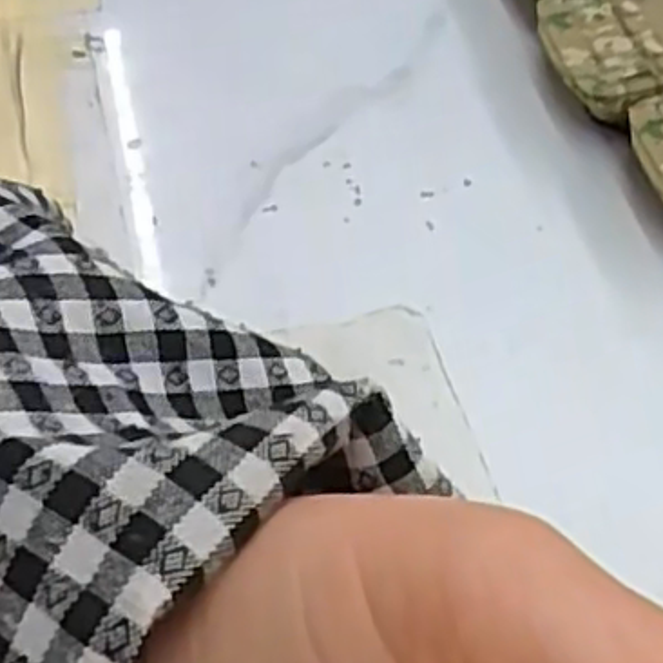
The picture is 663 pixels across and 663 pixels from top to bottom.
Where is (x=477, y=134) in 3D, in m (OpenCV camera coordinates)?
(0.044, -0.059, 0.314)

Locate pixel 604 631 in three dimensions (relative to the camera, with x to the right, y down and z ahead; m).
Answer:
(0.026, 0.029, 0.097)

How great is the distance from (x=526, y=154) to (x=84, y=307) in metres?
0.186

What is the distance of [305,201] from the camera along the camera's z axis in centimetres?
29.6

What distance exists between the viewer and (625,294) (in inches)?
11.42

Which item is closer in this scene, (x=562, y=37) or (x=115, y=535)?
(x=115, y=535)

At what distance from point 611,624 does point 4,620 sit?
0.066 metres

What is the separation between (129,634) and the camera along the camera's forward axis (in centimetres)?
10.9

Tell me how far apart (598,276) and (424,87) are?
8.5 cm

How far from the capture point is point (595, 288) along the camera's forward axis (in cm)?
29.1

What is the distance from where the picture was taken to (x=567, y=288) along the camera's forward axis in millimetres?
291

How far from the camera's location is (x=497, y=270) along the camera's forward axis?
0.960ft

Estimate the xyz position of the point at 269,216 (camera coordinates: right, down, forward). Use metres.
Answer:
(-0.017, -0.032, 0.293)

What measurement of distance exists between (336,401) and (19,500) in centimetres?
4.2

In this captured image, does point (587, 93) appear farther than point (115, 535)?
Yes

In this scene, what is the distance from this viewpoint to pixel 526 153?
308 mm

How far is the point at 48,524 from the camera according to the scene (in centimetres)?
11.7

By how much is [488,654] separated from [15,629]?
0.053m

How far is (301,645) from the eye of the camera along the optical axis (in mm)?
110

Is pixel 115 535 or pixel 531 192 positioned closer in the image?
pixel 115 535

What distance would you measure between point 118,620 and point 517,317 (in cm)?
20.0
